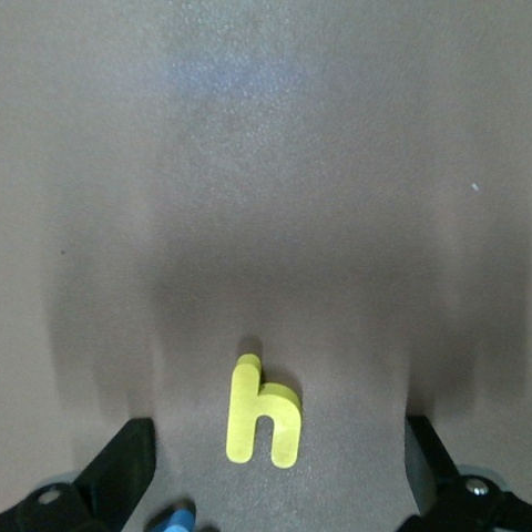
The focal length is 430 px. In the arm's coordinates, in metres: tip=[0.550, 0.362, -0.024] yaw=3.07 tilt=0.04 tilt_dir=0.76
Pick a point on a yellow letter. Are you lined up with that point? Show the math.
Yellow letter: pixel (253, 401)
Where the gripper would land: (280, 423)
Error right in the picture ≈ -0.006 m
Error up in the picture ≈ 0.023 m
Picture right, in the arm's axes = (cos(yaw), sin(yaw)) = (cos(3.07), sin(3.07)) = (-0.997, 0.072)
Picture up, in the arm's axes = (-sin(yaw), cos(yaw)) = (-0.072, -0.997)
Move = error right × picture right + error up × picture up = -0.006 × (-0.997, 0.072) + 0.023 × (-0.072, -0.997) = (0.004, -0.023) m
Target = tip + move = (0.550, 0.362) + (0.004, -0.023) = (0.554, 0.339) m
Distance to move = √(0.004² + (-0.023)²) = 0.023 m
Lined up (within 0.02 m)? 0.023 ≥ 0.02, so no
